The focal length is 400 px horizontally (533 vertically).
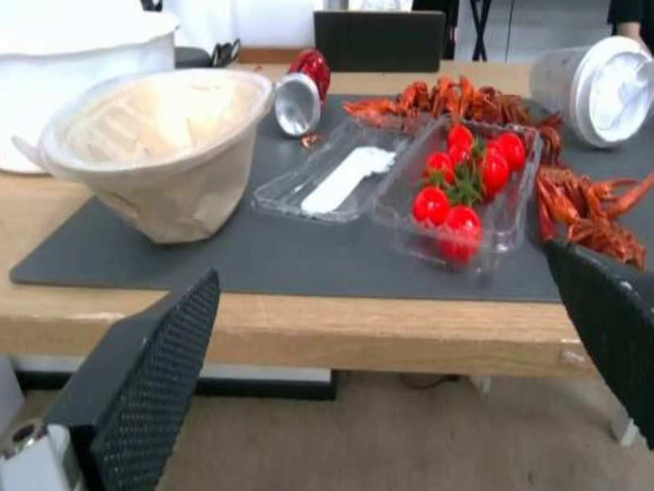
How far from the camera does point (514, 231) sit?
236mm

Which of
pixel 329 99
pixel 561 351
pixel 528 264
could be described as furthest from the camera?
pixel 329 99

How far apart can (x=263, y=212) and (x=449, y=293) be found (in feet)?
0.53

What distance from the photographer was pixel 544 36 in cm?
261.8

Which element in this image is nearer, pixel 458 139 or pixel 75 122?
pixel 75 122

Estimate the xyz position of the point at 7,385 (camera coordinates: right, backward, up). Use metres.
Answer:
(-0.930, -1.192, -0.307)

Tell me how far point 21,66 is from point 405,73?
0.56 meters

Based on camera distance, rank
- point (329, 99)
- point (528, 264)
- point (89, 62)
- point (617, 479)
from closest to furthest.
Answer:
point (528, 264)
point (89, 62)
point (329, 99)
point (617, 479)

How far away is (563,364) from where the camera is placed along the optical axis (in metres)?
0.22

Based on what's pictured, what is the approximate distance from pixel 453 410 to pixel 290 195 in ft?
3.21

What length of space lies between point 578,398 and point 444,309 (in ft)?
3.90

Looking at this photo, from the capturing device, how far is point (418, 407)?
116.4 centimetres

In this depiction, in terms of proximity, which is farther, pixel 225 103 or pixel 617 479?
pixel 617 479

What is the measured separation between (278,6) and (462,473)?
94.9 centimetres

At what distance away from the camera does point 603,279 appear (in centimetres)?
8.7

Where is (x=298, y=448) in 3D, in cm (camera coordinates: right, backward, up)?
(-7.8, -109.2, -41.5)

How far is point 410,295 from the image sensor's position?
254 mm

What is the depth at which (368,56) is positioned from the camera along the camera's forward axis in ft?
2.31

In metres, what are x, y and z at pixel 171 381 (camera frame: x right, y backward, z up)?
(-0.035, -0.091, -0.023)

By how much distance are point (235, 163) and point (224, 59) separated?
523mm

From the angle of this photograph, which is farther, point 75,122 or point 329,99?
point 329,99

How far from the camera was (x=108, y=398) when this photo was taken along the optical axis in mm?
72

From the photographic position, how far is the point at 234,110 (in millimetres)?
375
